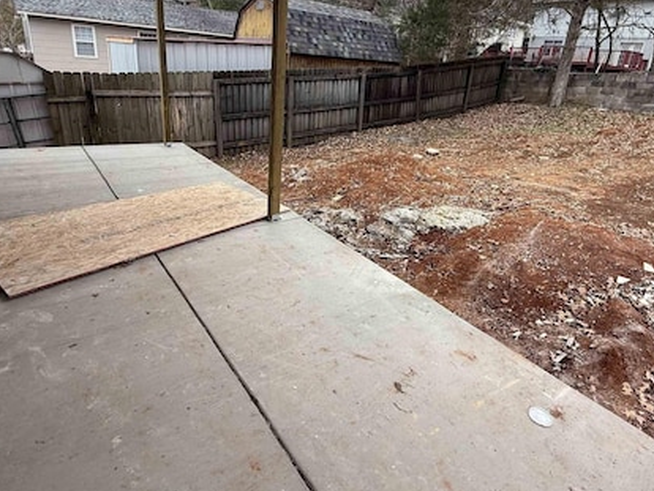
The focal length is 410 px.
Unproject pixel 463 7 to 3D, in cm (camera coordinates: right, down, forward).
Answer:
(327, -572, 924)

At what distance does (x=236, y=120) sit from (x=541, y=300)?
248 inches

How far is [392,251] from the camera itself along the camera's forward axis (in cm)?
406

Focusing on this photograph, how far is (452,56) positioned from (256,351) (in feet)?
36.1

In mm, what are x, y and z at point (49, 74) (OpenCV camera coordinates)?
(-4212, -2619, 6152)

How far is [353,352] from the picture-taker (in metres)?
1.84

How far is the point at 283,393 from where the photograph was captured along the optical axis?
161 centimetres

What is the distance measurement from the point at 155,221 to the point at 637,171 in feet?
23.2

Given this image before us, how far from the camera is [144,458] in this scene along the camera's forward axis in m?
1.34

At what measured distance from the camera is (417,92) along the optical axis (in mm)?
10067

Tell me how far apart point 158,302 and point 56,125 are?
19.7ft

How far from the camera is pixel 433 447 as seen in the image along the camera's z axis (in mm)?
1430

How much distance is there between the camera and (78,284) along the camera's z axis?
2.22 metres

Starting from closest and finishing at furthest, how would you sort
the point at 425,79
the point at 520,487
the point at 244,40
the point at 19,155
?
the point at 520,487 → the point at 19,155 → the point at 425,79 → the point at 244,40

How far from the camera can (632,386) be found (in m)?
2.49

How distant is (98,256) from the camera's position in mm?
2448

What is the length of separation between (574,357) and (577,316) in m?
0.46

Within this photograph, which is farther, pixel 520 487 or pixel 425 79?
pixel 425 79

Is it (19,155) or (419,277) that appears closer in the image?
(419,277)

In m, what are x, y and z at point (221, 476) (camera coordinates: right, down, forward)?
(-0.30, 0.66, 1.31)

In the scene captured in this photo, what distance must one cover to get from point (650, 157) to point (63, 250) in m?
8.62

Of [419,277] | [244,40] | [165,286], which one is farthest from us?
[244,40]
